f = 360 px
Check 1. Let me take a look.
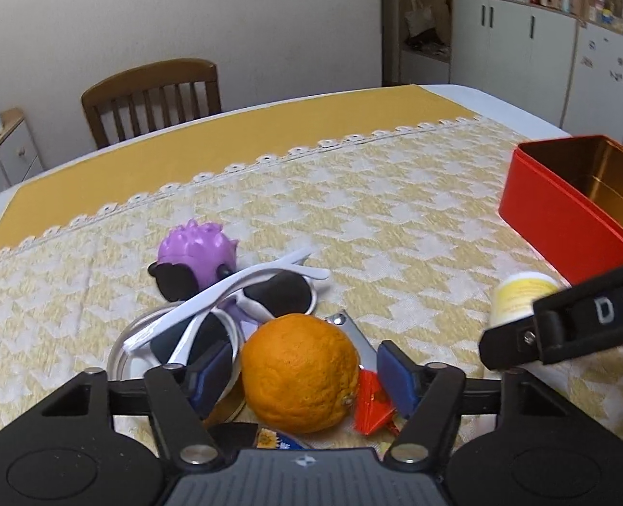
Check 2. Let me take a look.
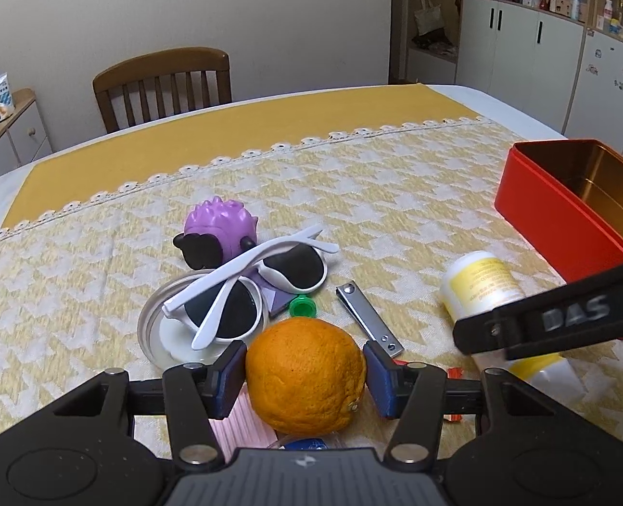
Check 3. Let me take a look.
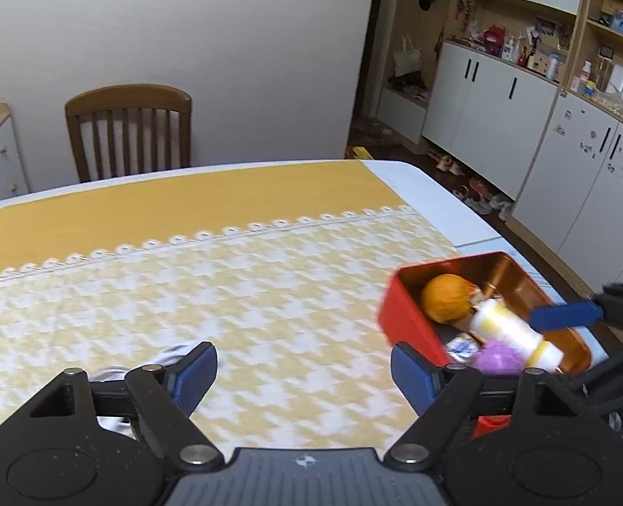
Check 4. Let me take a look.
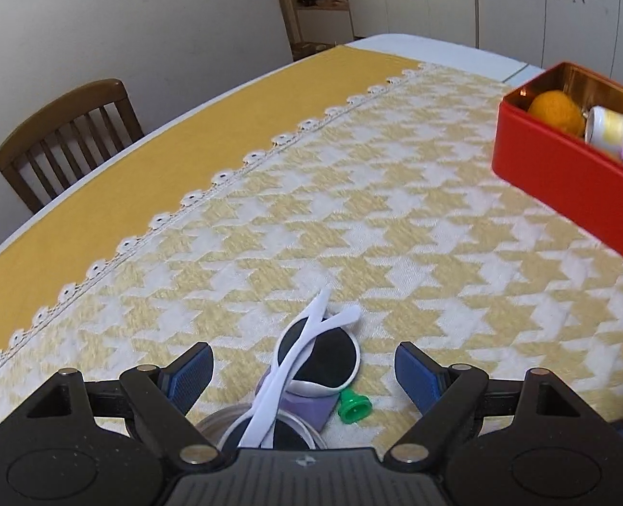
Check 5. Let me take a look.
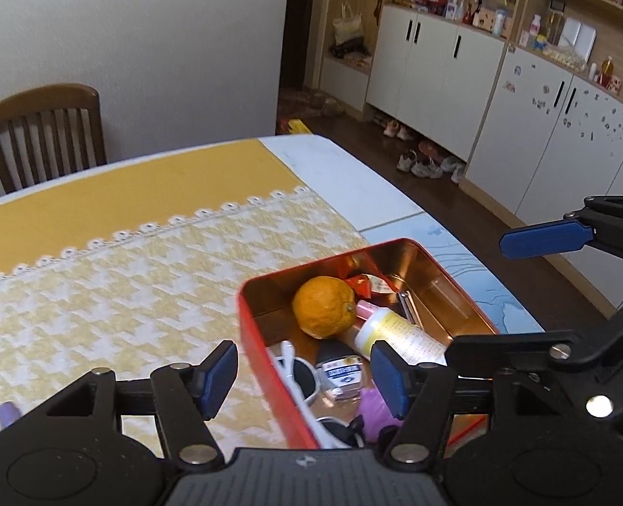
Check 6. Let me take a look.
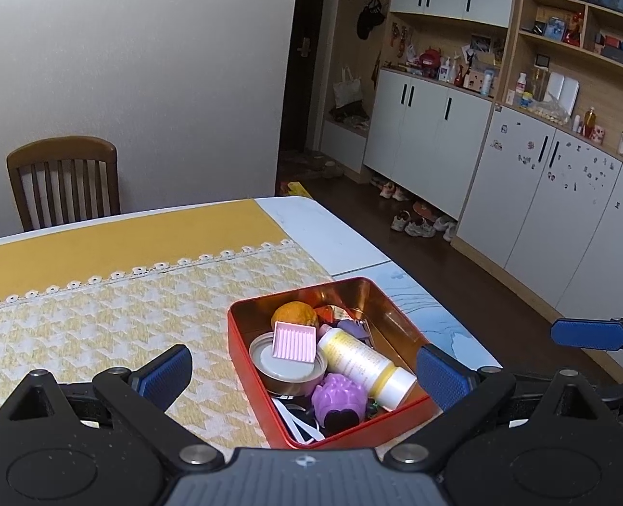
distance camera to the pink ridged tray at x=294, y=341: 0.354 metres
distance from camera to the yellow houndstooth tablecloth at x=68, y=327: 0.377 metres
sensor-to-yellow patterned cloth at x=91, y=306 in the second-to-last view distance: 0.310 metres
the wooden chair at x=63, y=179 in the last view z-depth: 1.013 metres
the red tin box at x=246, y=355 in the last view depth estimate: 0.318 metres
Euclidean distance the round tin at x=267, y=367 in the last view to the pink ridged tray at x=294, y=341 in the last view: 0.044 metres
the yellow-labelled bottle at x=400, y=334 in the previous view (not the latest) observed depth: 0.274 metres
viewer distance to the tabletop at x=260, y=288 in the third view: 0.394 metres
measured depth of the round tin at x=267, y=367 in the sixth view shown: 0.322 metres
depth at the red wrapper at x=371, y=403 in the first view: 0.146 metres
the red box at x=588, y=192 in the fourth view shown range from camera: 0.191 metres
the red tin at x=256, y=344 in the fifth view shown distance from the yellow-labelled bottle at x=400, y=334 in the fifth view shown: 0.113 metres
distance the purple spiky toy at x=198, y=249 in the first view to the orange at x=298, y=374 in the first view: 0.105 metres
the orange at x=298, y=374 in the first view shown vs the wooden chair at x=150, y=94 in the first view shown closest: the orange
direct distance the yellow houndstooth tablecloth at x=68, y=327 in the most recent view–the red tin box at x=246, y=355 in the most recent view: 0.257 metres
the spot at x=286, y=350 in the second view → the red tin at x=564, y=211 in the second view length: 0.234 metres
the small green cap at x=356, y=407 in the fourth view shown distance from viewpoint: 0.161 metres
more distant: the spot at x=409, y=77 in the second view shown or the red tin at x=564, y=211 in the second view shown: the spot at x=409, y=77 in the second view shown
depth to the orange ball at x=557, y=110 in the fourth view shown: 0.224 metres
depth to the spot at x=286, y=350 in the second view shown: 0.131 metres
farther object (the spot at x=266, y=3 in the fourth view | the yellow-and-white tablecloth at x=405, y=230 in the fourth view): the spot at x=266, y=3 in the fourth view
